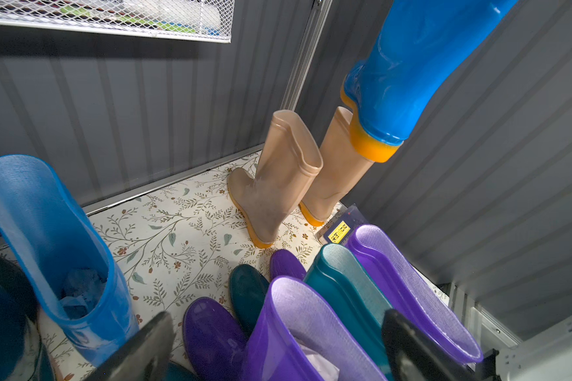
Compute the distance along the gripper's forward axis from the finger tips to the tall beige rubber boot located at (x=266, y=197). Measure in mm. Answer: 346 millimetres more.
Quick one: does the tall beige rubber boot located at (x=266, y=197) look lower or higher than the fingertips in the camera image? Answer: In the camera image, the tall beige rubber boot located at (x=266, y=197) appears higher than the fingertips.
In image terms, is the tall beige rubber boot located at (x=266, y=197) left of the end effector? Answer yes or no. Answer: yes
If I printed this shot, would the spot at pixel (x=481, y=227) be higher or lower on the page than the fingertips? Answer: In the shot, the spot at pixel (x=481, y=227) appears higher than the fingertips.
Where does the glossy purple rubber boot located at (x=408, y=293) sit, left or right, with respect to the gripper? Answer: Confirmed: right.
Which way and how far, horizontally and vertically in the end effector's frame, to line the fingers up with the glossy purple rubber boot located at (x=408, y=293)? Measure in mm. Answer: Shift 143 millimetres to the right and 108 millimetres down.
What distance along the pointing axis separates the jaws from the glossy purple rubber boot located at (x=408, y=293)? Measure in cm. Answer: About 10.5 centimetres along the axis.
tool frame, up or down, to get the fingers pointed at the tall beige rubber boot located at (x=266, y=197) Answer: In the end effector's frame, the vertical direction toward the tall beige rubber boot located at (x=266, y=197) is down.
